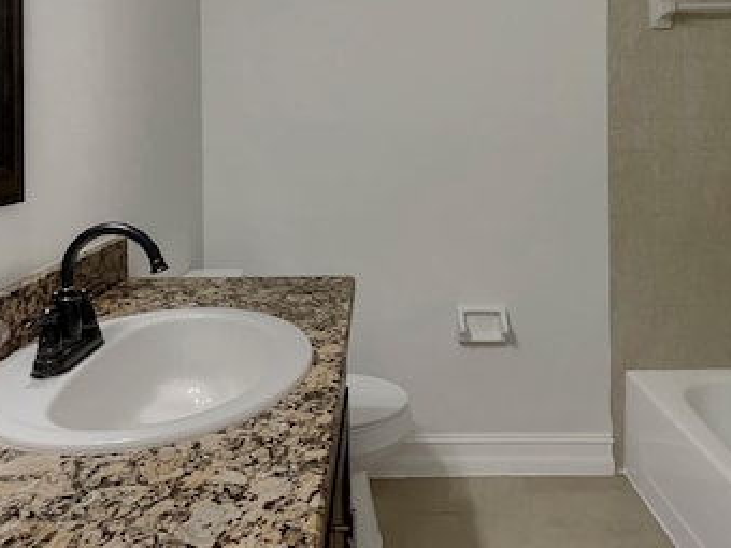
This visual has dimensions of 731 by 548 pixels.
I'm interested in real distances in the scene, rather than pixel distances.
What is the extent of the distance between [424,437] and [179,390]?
141 cm

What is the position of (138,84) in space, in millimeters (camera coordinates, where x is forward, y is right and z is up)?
(1704, -625, 531)

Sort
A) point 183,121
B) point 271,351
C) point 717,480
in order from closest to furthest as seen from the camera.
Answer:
point 271,351 < point 717,480 < point 183,121

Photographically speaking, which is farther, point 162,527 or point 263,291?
point 263,291

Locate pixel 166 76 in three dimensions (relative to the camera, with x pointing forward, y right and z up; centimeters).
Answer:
(191, -62, 62)

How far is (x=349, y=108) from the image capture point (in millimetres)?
2238

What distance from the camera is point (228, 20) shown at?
2204 millimetres

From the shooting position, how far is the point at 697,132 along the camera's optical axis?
217cm

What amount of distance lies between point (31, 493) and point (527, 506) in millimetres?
1856

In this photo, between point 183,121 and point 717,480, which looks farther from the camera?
point 183,121

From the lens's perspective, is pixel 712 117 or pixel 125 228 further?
pixel 712 117

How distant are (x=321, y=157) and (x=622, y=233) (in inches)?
45.2

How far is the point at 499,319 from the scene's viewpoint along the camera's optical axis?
2.31 metres

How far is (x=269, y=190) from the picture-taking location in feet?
7.58

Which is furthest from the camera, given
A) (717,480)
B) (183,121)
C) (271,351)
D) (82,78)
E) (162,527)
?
(183,121)

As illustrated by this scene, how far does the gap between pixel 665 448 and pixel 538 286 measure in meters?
0.66

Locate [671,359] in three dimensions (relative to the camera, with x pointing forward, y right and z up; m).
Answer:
(2.32, 1.14, -0.31)

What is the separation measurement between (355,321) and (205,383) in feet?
3.99

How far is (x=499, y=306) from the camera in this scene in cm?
233

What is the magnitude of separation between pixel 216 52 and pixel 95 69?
84cm

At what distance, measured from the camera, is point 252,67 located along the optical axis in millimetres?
2231

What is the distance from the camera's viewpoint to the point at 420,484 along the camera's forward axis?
93.2 inches

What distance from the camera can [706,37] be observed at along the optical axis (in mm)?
2102
